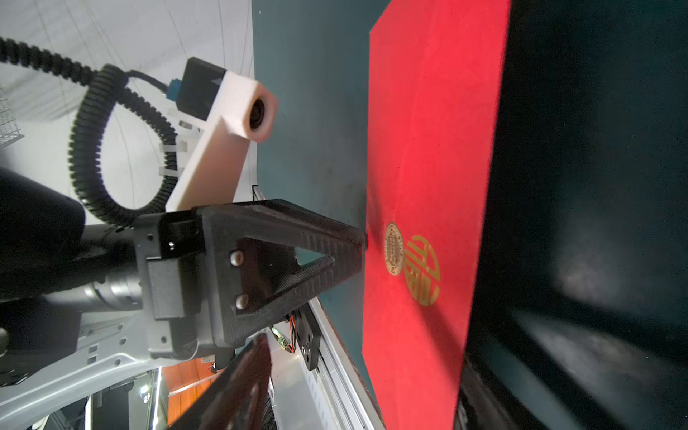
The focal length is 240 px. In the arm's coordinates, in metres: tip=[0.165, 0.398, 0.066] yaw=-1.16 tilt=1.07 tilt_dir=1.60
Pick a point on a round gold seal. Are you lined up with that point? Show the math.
Round gold seal: at (392, 236)
Going straight down, the gripper lands at: (410, 324)
Offset right in the picture ~ -0.018 m
Offset up in the picture ~ 0.035 m
Picture right, in the arm's axes = (cos(yaw), sin(yaw)) = (cos(-1.16), sin(-1.16)) = (0.399, -0.917)
Picture up, in the arm's axes = (-sin(yaw), cos(yaw)) = (0.917, 0.399)
Move = offset right * picture right + offset up * picture up = -0.018 * (0.399, -0.917) + 0.035 * (0.917, 0.399) = (0.025, 0.030) m
Goal = tip + move = (0.165, 0.398) + (0.025, 0.030) = (0.190, 0.428) m
Distance to move = sqrt(0.025**2 + 0.030**2) = 0.039 m
Lined up (within 0.02 m)? 0.039 >= 0.02, so no
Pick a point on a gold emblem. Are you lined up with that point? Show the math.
Gold emblem: at (421, 266)
Going straight down, the gripper lands at: (410, 324)
Offset right in the picture ~ 0.008 m
Offset up in the picture ~ 0.028 m
Picture right, in the arm's axes = (cos(yaw), sin(yaw)) = (cos(-1.16), sin(-1.16)) = (0.399, -0.917)
Picture up, in the arm's axes = (-sin(yaw), cos(yaw)) = (0.917, 0.399)
Move = offset right * picture right + offset up * picture up = 0.008 * (0.399, -0.917) + 0.028 * (0.917, 0.399) = (0.029, 0.004) m
Goal = tip + move = (0.165, 0.398) + (0.029, 0.004) = (0.194, 0.402) m
Distance to move = sqrt(0.029**2 + 0.004**2) = 0.029 m
Lined up (within 0.02 m)? 0.029 >= 0.02, so no
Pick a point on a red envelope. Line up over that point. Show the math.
Red envelope: at (438, 42)
Going straight down, the gripper lands at: (410, 324)
Offset right in the picture ~ 0.014 m
Offset up in the picture ~ 0.105 m
Picture right, in the arm's axes = (cos(yaw), sin(yaw)) = (cos(-1.16), sin(-1.16)) = (0.399, -0.917)
Picture up, in the arm's axes = (-sin(yaw), cos(yaw)) = (0.917, 0.399)
Move = offset right * picture right + offset up * picture up = 0.014 * (0.399, -0.917) + 0.105 * (0.917, 0.399) = (0.102, 0.029) m
Goal = tip + move = (0.165, 0.398) + (0.102, 0.029) = (0.267, 0.427) m
Distance to move = sqrt(0.102**2 + 0.029**2) = 0.106 m
Lined up before the move (within 0.02 m)? 0.106 >= 0.02, so no
